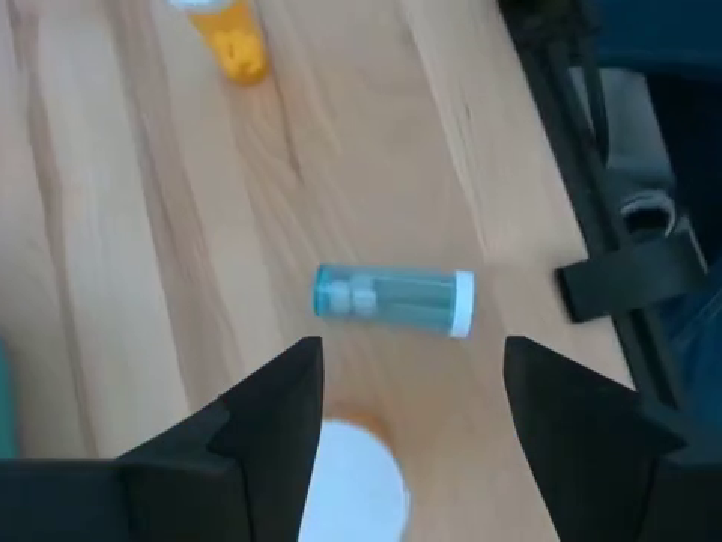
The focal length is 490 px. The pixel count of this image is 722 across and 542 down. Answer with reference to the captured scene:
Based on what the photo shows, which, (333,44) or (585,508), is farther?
(333,44)

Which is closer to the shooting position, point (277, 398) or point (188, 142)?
point (277, 398)

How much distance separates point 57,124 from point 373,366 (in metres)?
0.186

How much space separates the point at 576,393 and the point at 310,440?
0.048m

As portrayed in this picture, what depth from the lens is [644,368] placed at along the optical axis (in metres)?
0.200

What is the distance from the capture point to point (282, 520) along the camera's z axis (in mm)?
76

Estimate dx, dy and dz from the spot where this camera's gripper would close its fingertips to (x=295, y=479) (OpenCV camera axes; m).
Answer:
(-0.024, 0.015, -0.027)

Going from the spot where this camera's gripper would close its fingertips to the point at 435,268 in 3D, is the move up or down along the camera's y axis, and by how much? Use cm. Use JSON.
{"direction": "up", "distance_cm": 2.1}

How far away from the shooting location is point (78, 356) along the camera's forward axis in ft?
0.701

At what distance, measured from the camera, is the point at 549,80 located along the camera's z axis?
0.222 m

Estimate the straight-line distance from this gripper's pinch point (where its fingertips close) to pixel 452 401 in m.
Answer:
0.103

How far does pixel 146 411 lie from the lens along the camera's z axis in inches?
8.20

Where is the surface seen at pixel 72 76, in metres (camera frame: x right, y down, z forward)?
(-0.138, -0.093, 0.235)

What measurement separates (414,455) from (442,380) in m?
0.033

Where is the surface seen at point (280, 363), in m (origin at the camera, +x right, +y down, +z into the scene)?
(-0.015, 0.017, 0.091)

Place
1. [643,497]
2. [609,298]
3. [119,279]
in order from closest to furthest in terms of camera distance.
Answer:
[643,497] → [609,298] → [119,279]

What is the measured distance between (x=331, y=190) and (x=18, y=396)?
16.3 cm

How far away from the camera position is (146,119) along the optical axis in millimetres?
230

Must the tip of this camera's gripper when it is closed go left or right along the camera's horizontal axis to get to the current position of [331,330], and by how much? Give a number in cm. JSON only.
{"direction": "left", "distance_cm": 2.5}

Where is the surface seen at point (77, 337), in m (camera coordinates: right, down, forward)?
(-0.124, 0.029, 0.215)

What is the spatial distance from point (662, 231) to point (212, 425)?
21.2 cm

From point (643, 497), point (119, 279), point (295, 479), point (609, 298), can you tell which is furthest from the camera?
point (119, 279)

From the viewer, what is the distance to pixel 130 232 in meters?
0.221

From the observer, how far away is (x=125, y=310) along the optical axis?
0.216m

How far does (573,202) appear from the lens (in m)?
0.213

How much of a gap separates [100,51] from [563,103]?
0.221m

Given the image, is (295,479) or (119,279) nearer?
(295,479)
